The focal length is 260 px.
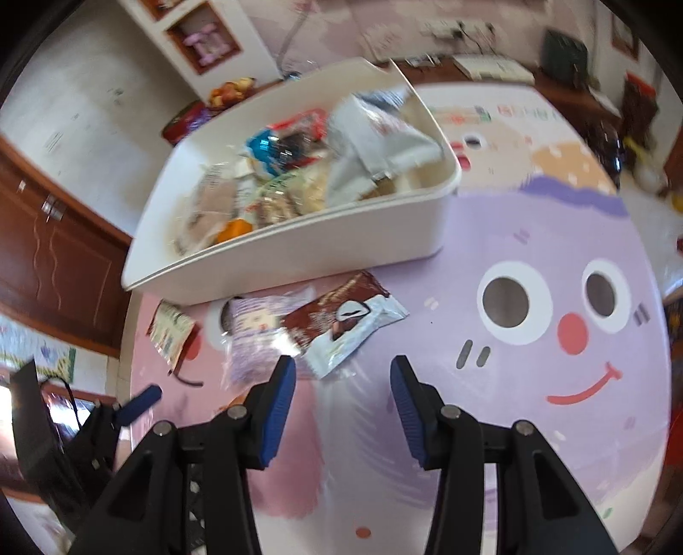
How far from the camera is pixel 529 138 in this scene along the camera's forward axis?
8.07 inches

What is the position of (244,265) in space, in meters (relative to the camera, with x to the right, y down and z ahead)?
(-0.072, -0.021, 0.182)

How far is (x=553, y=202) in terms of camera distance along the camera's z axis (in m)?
0.176

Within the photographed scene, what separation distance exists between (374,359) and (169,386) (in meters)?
0.239

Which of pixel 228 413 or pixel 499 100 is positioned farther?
pixel 499 100

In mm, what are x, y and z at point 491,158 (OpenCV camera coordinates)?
(156, -141, 212)

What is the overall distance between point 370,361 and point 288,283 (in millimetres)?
96

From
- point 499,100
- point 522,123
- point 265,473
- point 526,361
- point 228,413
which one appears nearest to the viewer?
point 228,413

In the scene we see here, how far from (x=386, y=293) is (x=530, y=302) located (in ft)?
0.377

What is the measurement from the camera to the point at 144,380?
0.262 meters

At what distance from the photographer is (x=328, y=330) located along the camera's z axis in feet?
0.575

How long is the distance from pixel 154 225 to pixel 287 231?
0.729 feet

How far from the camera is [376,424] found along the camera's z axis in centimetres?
16.9

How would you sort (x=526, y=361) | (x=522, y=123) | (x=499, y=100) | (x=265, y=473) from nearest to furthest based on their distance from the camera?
(x=526, y=361)
(x=265, y=473)
(x=522, y=123)
(x=499, y=100)

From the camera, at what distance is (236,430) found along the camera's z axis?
0.220ft

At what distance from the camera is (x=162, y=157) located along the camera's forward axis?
1722 millimetres

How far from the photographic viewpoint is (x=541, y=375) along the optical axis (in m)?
0.140

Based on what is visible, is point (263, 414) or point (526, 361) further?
point (526, 361)

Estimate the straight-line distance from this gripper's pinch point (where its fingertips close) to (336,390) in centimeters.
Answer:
6.8

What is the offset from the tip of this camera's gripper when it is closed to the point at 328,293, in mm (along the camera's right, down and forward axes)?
(-11, -37, 62)

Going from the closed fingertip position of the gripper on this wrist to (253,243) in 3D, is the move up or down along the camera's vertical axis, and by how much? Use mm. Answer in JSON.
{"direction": "up", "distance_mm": 67}

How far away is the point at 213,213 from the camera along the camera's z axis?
22.4 centimetres

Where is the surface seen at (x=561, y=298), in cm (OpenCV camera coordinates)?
(17.2, 0.4, 15.1)

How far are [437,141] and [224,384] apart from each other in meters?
0.262

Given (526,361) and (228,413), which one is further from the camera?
(526,361)

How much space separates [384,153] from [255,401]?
15.5 centimetres

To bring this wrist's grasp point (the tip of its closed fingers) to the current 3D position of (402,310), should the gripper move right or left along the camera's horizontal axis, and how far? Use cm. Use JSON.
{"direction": "right", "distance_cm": 4.4}
